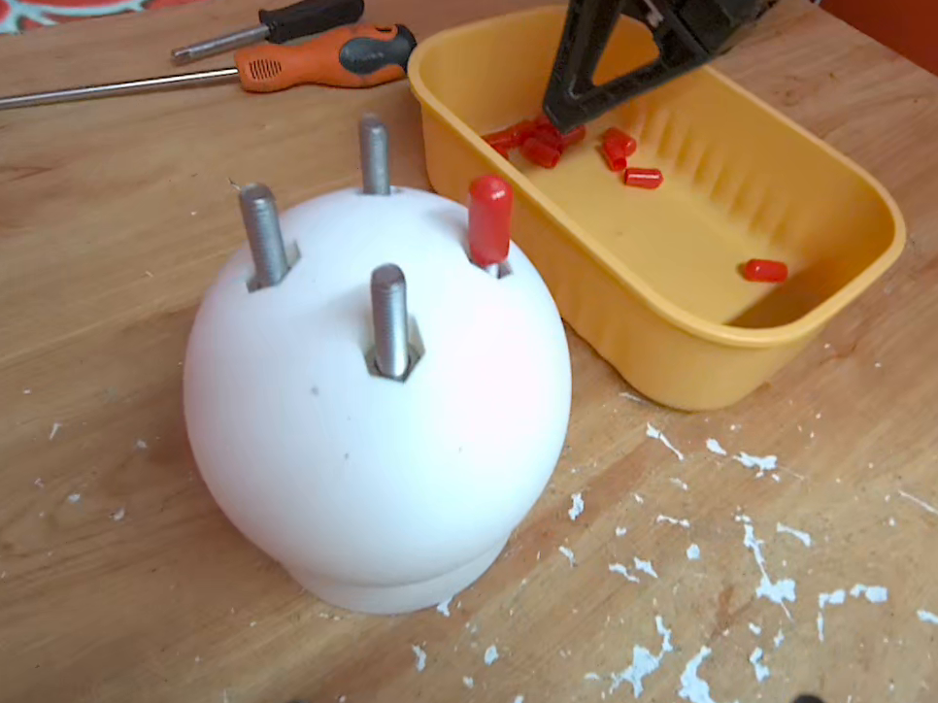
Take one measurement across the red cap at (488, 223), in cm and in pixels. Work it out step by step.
True span ≈ 2.3 cm
Opposite edges: (487, 266), (491, 176)
Apparent span = √((491 - 487)² + (266 - 176)²) = 90 px
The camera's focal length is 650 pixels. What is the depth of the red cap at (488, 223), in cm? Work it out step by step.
Depth = focal length · true span / apparent span = 650 · 2.3 / 90 = 16.6 cm
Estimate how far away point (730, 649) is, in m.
0.241
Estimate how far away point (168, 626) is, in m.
0.216
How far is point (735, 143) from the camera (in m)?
0.378
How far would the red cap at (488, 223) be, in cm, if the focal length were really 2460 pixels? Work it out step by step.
Depth = focal length · true span / apparent span = 2460 · 2.3 / 90 = 62.9 cm
